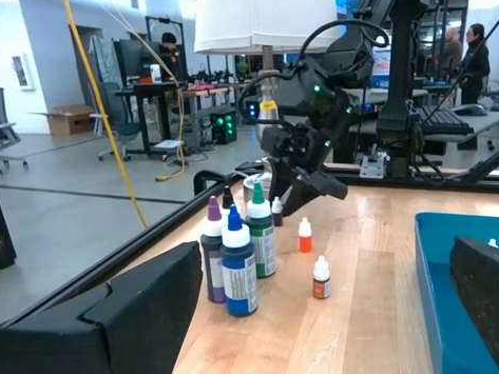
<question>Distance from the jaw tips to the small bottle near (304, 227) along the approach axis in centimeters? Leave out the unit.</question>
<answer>34.1</answer>
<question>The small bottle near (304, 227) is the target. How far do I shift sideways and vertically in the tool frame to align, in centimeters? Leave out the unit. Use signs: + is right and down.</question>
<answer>(0.6, 16.3)</answer>
